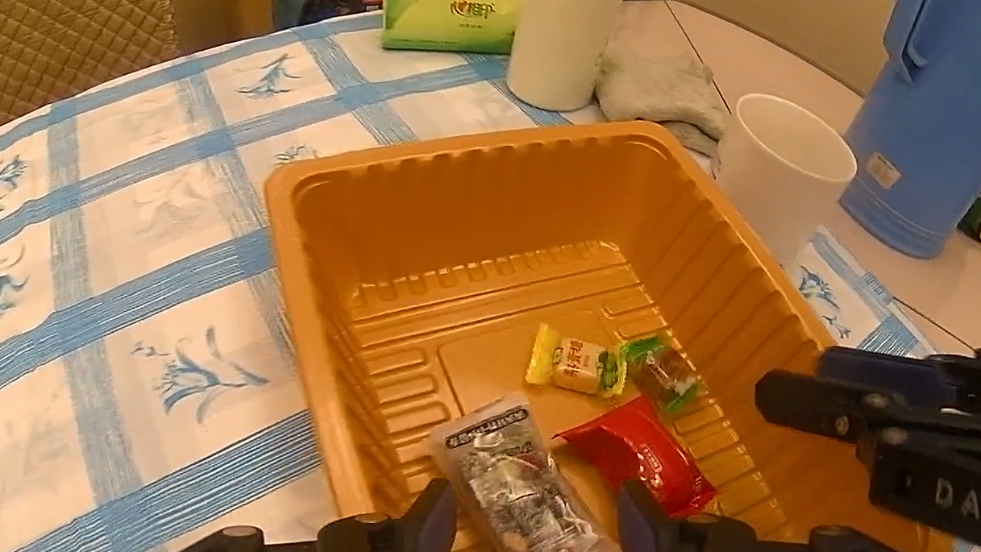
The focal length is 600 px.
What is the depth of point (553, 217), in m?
0.319
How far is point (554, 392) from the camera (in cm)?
28.1
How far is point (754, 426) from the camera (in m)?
0.277
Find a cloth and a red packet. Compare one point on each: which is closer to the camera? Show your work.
Cloth: at (674, 92), depth: about 43.0 cm
Red packet: at (625, 441), depth: about 23.8 cm
Compare the depths: 23.8 < 43.0
Closer to the camera: red packet
